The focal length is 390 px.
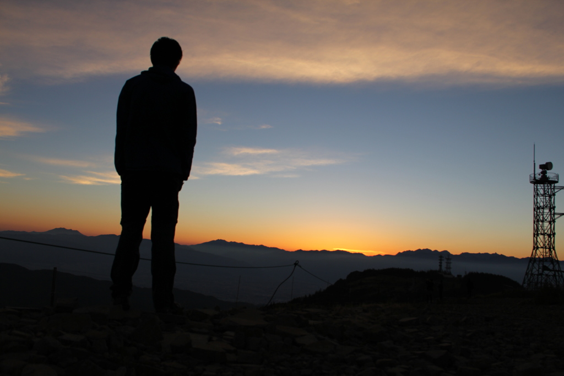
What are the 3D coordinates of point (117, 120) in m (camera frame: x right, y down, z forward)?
(-1.70, -0.70, 4.00)

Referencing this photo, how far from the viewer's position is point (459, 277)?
138 feet

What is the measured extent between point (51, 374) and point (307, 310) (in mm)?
4097

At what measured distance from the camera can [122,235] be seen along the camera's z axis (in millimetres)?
3898

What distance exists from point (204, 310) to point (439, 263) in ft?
195

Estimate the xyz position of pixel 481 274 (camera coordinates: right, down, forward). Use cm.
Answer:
(2262, 979, 4397)

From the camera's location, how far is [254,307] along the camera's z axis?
5.45 metres

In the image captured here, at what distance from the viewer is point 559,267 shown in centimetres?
3272

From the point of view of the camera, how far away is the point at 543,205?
38.4 metres

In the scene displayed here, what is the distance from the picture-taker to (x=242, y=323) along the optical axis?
4.07 metres

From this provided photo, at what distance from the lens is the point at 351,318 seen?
558 centimetres

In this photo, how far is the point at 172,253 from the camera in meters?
4.05

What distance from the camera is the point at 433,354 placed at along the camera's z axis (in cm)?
372

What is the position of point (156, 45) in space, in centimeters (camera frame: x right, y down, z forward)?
(-136, -154, 420)

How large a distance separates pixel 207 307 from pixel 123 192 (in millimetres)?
1993

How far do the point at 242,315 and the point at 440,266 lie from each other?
58210 mm
